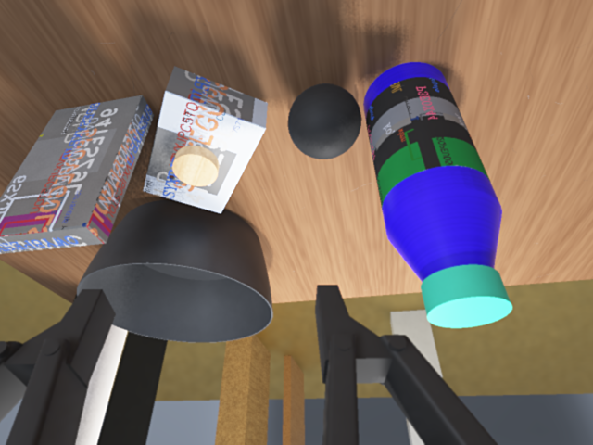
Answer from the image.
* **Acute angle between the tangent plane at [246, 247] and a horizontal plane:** 77°
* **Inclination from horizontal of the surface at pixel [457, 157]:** 90°
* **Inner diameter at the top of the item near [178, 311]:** 16 centimetres
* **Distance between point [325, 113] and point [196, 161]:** 9 centimetres
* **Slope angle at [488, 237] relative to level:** 67°
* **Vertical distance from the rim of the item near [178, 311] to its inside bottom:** 7 centimetres
